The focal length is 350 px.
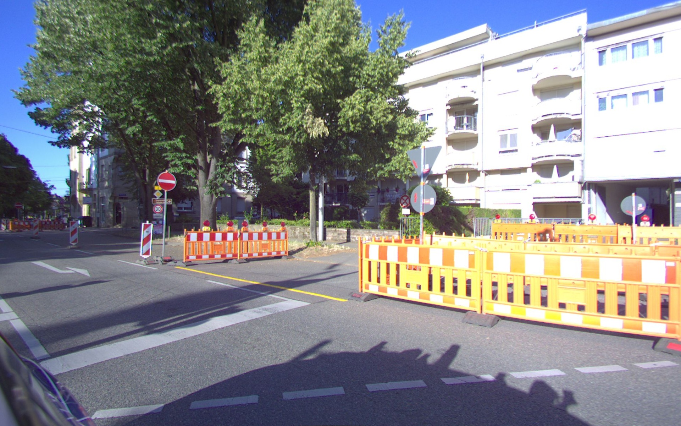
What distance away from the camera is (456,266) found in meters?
5.49

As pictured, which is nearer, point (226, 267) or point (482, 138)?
point (226, 267)

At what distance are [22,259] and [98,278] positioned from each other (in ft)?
21.8

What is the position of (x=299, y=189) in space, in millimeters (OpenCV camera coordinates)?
(-3870, -2309, 38267)

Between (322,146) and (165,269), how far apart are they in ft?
22.5

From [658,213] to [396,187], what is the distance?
31410mm

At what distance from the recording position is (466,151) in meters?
28.6

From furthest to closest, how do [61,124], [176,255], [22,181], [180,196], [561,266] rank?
1. [22,181]
2. [180,196]
3. [61,124]
4. [176,255]
5. [561,266]

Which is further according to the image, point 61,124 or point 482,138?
point 482,138

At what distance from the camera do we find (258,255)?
41.6 ft

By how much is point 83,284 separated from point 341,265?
7.03 metres

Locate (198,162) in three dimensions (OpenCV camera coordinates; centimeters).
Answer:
(-805, -280, 2078)

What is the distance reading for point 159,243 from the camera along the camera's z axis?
2173 cm

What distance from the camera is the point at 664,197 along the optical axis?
42192mm

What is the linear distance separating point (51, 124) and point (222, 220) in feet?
44.3

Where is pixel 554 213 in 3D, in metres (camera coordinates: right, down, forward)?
(16.84, 0.12, 27.21)

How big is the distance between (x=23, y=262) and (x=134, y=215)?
115 feet

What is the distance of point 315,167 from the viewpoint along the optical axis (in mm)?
14971

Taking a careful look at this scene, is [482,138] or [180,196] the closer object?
[482,138]

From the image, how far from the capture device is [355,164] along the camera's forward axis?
1529cm

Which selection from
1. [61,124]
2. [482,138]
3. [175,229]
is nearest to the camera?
[61,124]

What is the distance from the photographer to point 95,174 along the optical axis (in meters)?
45.7

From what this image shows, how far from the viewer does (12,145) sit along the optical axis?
210 feet
